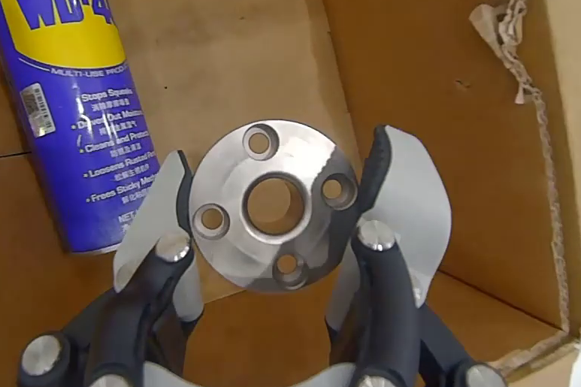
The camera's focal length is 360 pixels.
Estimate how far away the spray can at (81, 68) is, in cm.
18.2
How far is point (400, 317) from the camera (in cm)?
7.0
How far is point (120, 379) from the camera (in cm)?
6.1
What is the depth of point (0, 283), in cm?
13.3
